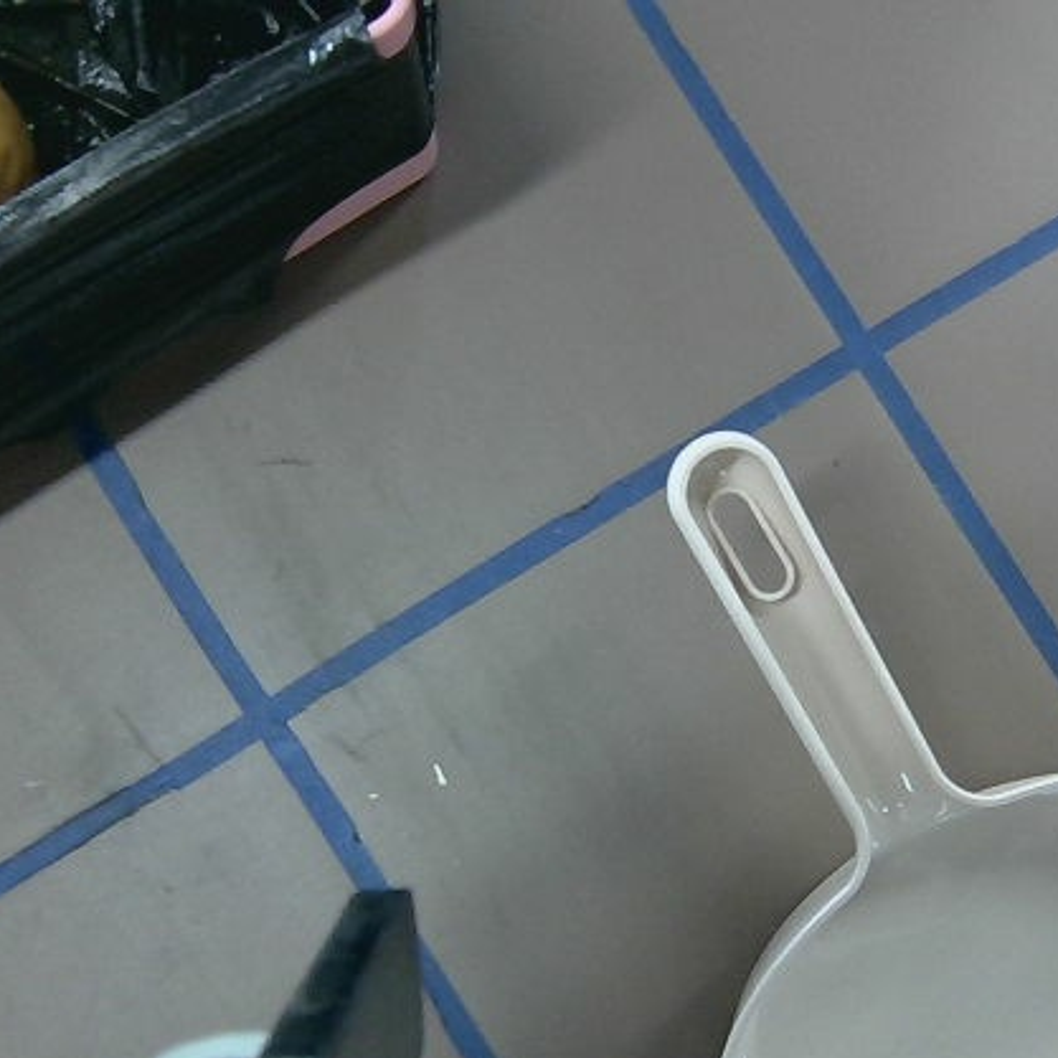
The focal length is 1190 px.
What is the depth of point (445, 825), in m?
0.396
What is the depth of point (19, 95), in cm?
39.1
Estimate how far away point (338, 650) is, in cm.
39.9
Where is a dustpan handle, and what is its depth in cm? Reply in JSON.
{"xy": [744, 521], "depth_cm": 40.3}
